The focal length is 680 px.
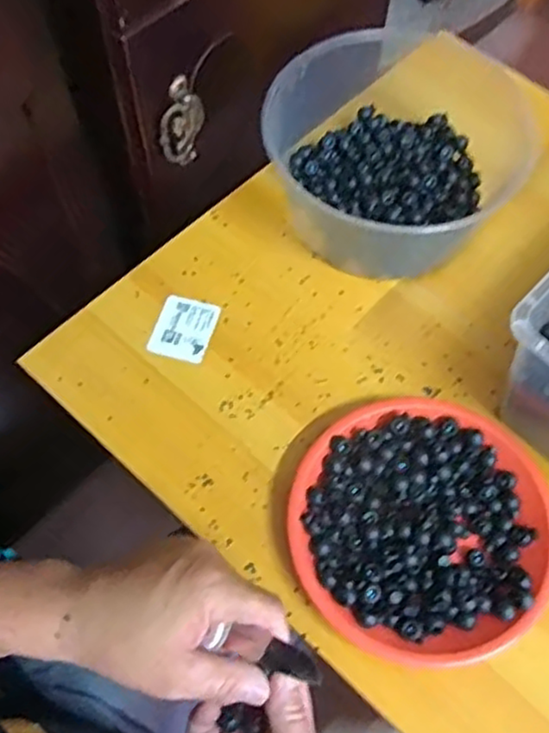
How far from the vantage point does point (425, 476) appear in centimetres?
50.8

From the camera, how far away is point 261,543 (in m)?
0.512

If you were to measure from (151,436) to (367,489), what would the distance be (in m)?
0.178

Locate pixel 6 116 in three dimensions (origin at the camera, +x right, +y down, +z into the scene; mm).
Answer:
(-197, -183, 519)

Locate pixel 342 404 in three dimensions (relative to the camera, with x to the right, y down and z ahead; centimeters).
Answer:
(5.7, 3.2, 56.8)

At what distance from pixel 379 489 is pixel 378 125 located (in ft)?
1.180

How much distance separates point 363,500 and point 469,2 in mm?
1335

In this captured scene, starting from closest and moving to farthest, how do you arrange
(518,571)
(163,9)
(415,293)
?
(518,571), (163,9), (415,293)

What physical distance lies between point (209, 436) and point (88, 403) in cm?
10.4

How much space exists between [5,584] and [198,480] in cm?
18.8

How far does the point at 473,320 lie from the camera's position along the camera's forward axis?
0.604 m

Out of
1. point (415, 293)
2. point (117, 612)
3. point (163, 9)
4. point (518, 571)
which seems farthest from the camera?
point (415, 293)

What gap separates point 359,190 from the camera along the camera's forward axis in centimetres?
64.4

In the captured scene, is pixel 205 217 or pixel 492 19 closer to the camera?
pixel 205 217

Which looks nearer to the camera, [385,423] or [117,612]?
[117,612]

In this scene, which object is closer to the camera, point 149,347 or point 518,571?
point 518,571

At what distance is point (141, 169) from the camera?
619 mm

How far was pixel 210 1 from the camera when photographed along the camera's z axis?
0.563 m

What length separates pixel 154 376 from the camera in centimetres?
57.9

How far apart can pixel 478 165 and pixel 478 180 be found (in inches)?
0.57

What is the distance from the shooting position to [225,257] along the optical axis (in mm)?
634

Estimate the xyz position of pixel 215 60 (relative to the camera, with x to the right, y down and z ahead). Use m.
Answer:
(-0.052, -0.268, 0.617)

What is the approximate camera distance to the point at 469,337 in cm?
59.7
